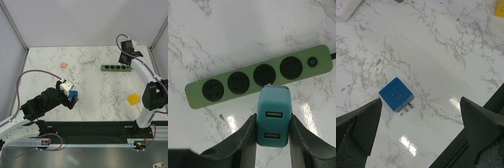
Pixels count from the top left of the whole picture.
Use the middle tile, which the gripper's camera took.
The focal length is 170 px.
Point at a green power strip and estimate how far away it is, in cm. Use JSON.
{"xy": [258, 76], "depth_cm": 27.6}
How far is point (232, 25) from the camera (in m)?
0.301
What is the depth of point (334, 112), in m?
0.304
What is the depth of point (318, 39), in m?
0.296
